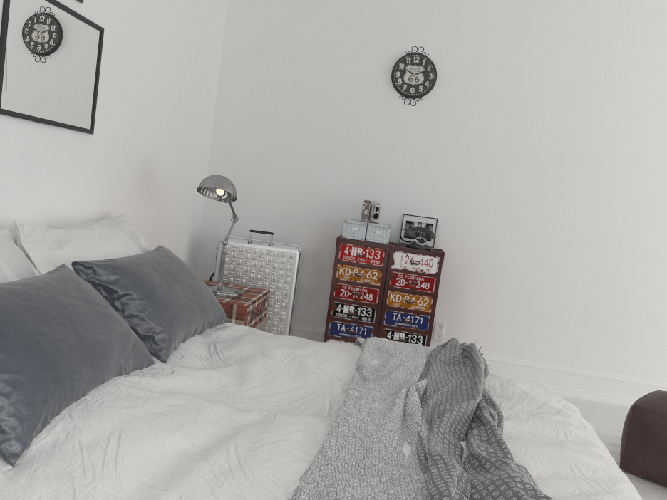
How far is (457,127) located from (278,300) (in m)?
1.80

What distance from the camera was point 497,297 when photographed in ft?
15.2

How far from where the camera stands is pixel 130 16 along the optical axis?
314 cm

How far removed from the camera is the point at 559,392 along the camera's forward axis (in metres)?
4.63

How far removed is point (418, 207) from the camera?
4651 mm

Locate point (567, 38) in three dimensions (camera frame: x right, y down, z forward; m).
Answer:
(1.64, -1.49, 4.46)

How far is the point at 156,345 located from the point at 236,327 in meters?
0.75

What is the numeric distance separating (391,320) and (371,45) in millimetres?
1990

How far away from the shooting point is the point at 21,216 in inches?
97.2

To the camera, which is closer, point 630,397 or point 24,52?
point 24,52

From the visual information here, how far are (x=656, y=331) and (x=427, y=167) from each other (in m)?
2.00

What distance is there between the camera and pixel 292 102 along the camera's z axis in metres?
4.68

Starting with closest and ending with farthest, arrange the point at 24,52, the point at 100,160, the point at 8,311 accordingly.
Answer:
the point at 8,311 < the point at 24,52 < the point at 100,160

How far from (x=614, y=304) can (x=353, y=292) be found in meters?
1.87

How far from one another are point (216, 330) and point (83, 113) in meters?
1.14

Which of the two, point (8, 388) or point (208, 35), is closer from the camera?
point (8, 388)

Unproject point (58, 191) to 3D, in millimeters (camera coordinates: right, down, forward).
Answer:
(-1192, -251, 2710)

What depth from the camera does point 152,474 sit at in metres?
1.50

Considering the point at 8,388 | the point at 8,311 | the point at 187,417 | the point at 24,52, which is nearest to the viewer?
the point at 8,388

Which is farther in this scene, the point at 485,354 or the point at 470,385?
the point at 485,354

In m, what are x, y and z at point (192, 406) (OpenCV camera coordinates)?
(-0.42, 0.47, 1.88)

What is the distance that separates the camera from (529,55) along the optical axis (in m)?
4.50

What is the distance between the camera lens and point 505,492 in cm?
149
